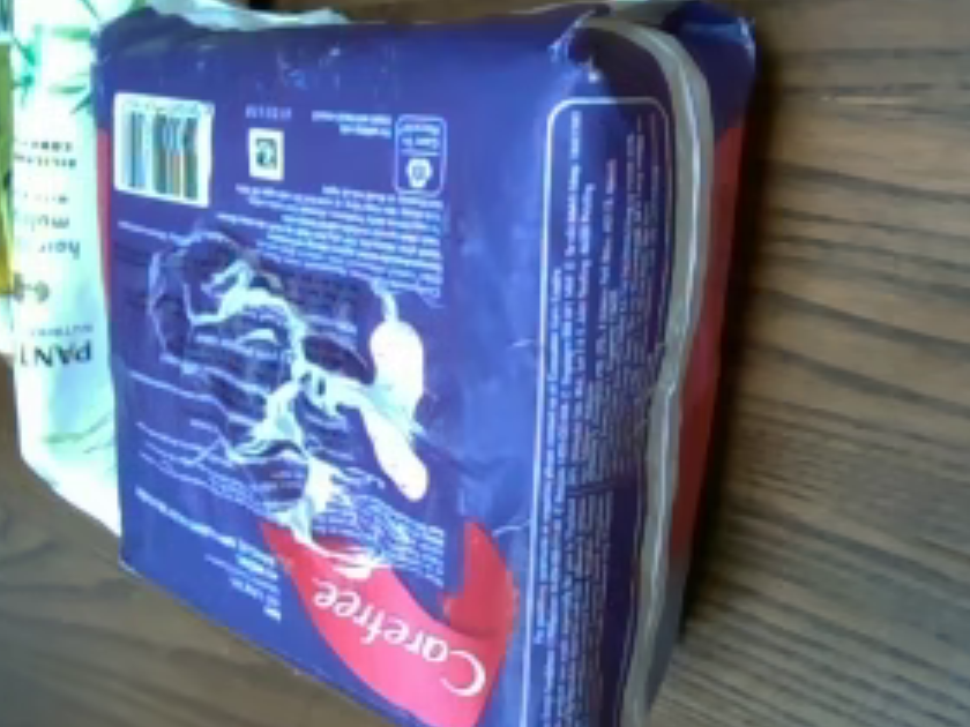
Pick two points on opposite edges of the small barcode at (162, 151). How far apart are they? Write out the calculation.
True span: about 1.8 cm
Opposite edges: (162, 98), (162, 195)
Span in pixels = 195 - 98 = 97 px
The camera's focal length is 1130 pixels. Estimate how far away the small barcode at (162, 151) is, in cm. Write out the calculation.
Distance = focal length * true span / span in pixels = 1130 * 1.8 / 97 = 21.0 cm
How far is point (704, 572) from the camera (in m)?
0.22
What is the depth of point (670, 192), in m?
0.16
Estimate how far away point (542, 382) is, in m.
0.16
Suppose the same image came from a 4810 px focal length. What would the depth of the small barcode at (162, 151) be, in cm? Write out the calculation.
Distance = focal length * true span / span in pixels = 4810 * 1.8 / 97 = 89.3 cm
